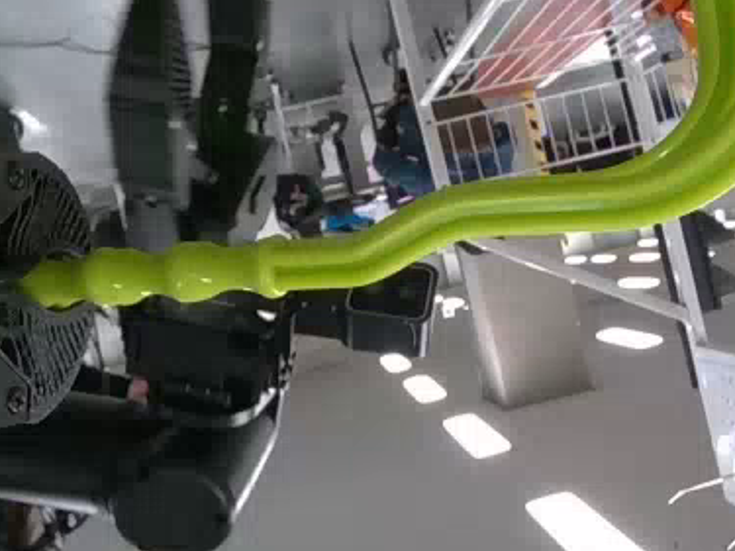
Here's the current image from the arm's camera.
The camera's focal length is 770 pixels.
distance from camera to the basket handle near x=510, y=206? (Unit: millimetres) -> 154 mm
What's the distance to pixel x=136, y=483 from the camera position? (Unit: millimetres) -> 413 mm
am i right that pixel x=138, y=289 is further from camera than pixel x=198, y=397 -> No
